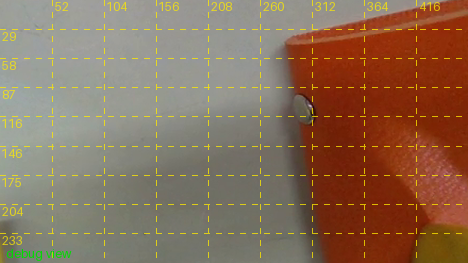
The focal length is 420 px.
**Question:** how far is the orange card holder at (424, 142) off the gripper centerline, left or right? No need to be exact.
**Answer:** 2 in right to line up with the orange card holder at (424, 142).

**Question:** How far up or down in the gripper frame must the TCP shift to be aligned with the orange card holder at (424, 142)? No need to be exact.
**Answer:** Just 1 in up.

